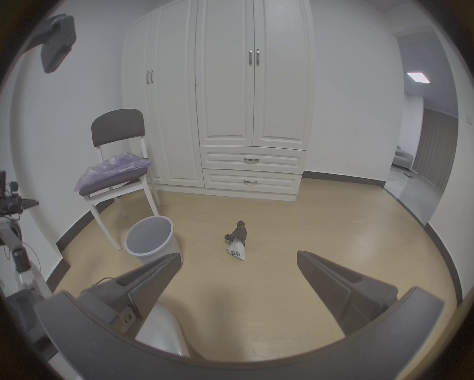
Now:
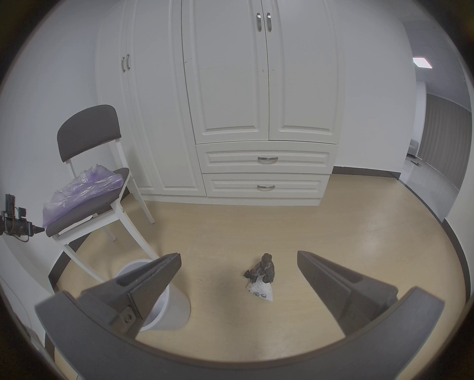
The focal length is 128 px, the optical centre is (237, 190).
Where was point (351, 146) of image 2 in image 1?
[332, 155]
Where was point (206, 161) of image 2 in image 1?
[206, 159]
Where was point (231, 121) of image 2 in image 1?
[226, 131]
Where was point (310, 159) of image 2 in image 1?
[285, 162]
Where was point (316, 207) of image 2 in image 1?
[292, 202]
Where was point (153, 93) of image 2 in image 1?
[170, 105]
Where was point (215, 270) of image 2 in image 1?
[205, 237]
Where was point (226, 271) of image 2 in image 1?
[213, 238]
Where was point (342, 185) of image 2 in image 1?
[322, 188]
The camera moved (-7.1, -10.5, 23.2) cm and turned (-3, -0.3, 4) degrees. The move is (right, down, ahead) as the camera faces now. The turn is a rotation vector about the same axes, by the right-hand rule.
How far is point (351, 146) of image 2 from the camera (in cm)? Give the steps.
Same point in image 1: (332, 155)
Lens distortion: too large to triangulate
Depth ≈ 101.8 cm
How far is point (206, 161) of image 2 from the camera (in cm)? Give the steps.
Same point in image 1: (206, 159)
Lens distortion: small
Without the rotation = (206, 159) rotated by (3, 0.3, -4) degrees = (204, 154)
Disparity in y = 154 − 161 = -7 px, too small to triangulate
Depth ≈ 72.8 cm
